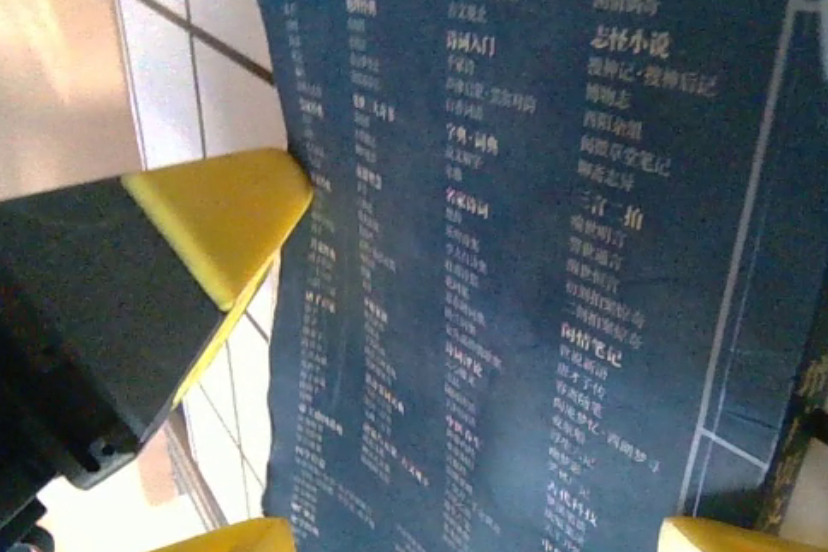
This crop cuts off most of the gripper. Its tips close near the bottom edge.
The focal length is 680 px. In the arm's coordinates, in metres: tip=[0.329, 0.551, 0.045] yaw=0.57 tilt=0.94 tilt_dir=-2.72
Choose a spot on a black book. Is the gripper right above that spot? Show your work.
Black book: pixel (500, 260)
Going straight down, the gripper lands at: (585, 494)
Gap right in the picture ~ -0.019 m
Gap up in the picture ~ 0.034 m
Picture right, in the arm's axes = (cos(yaw), sin(yaw)) = (cos(0.57), sin(0.57)) = (0.842, 0.540)
Picture up, in the arm's axes = (-sin(yaw), cos(yaw)) = (-0.540, 0.842)
Move = gap right * picture right + gap up * picture up = -0.019 * (0.842, 0.540) + 0.034 * (-0.540, 0.842) = (-0.034, 0.018) m
New position = tip + move = (0.329, 0.551) + (-0.034, 0.018) = (0.295, 0.569) m
Distance to move = sqrt((-0.034)**2 + 0.018**2) = 0.038 m
Lined up (within 0.02 m)? 0.038 >= 0.02, so no
